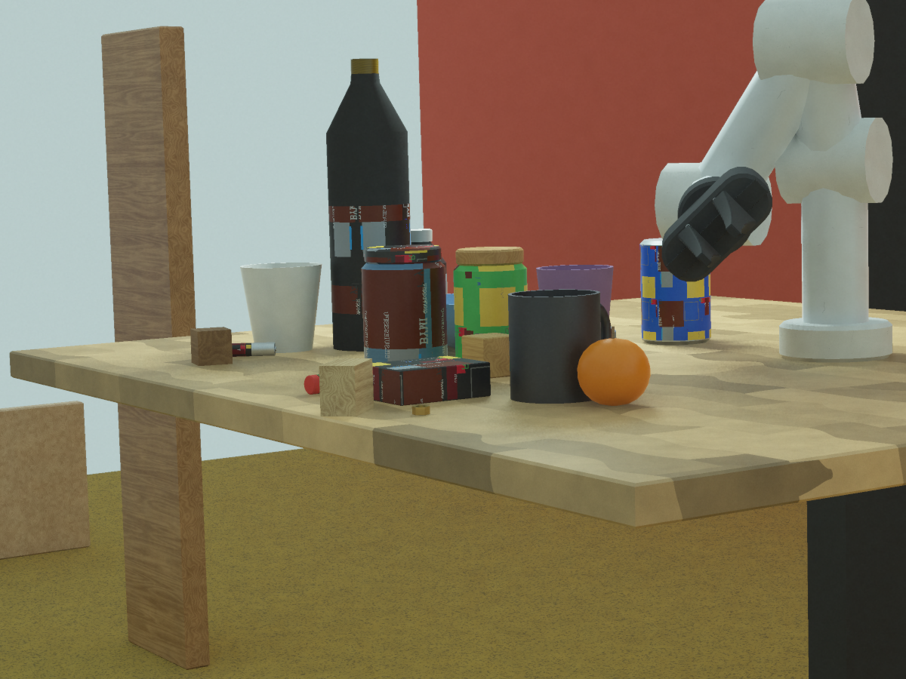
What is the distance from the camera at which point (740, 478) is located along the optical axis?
134.3 centimetres

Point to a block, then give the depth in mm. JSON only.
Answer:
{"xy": [211, 346], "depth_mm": 2046}

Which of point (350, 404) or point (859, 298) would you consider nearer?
point (350, 404)

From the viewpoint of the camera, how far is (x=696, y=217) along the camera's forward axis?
1815 mm

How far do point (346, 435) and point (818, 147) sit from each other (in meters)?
0.592

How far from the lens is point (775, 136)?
1913 millimetres

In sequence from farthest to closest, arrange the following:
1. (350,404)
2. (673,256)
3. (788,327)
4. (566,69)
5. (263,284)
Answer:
(566,69), (263,284), (788,327), (673,256), (350,404)

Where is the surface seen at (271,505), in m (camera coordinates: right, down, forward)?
(-0.539, 0.492, 5.950)

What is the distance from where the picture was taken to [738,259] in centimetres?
601.4

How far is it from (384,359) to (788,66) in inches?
18.87

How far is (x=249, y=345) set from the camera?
83.36 inches

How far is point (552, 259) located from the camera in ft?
22.174

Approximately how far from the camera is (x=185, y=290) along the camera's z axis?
4050 mm

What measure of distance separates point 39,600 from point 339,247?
9.439 feet

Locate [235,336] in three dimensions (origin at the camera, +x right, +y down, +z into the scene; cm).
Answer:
(-25.5, -0.4, 234.7)

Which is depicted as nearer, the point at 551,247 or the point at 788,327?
the point at 788,327

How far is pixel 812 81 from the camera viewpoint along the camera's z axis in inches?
74.07

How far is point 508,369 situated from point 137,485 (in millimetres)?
2488

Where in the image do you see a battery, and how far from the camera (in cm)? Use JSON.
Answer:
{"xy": [254, 349], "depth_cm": 211.6}
